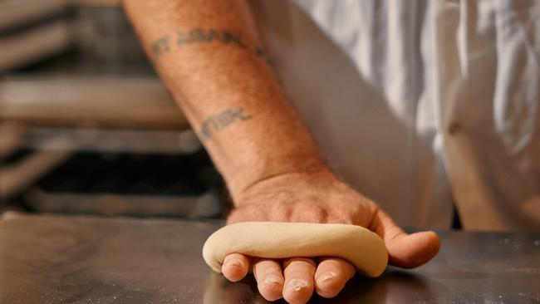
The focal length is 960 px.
Please tell me the depth of the bagel dough as seen from the camera.
(1) 136.7 centimeters (2) 66.5 centimeters
Answer:
2
Need to know how long the bagel dough is before moving on.
(1) 52.1 centimeters (2) 25.5 centimeters (3) 6.1 centimeters (4) 12.5 centimeters
Answer:
4
